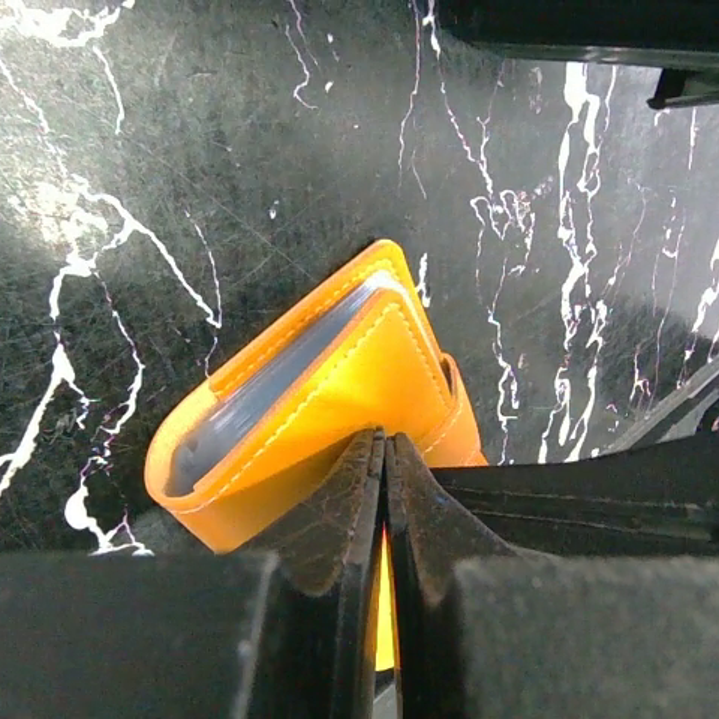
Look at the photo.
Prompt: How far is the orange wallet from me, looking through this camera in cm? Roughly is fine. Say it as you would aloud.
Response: thirteen centimetres

